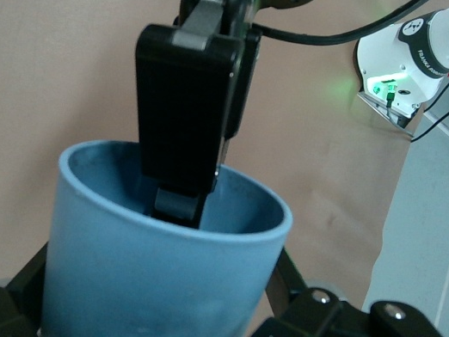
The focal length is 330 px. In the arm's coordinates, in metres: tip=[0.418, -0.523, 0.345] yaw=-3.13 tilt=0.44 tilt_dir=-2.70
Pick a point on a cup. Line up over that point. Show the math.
Cup: pixel (168, 269)
Spot straight below the gripper: (165, 260)
Offset right in the image ≈ -0.023 m
Offset up in the image ≈ 0.016 m, ignoring height (the point only appears below the landing spot because of the viewpoint)
Image right, in the arm's axes = (cos(yaw), sin(yaw)) = (cos(-3.13), sin(-3.13)) = (-1.000, -0.012)
Image up, in the arm's axes = (-sin(yaw), cos(yaw)) = (0.012, -1.000)
Move = offset right × image right + offset up × image up = -0.023 × (-1.000, -0.012) + 0.016 × (0.012, -1.000) = (0.023, -0.016) m
Goal = tip + move = (0.418, -0.523) + (0.023, -0.016) = (0.441, -0.539) m
Length of the move = √(0.023² + (-0.016)²) = 0.028 m
Already lined up (within 0.02 m)? 0.028 ≥ 0.02, so no
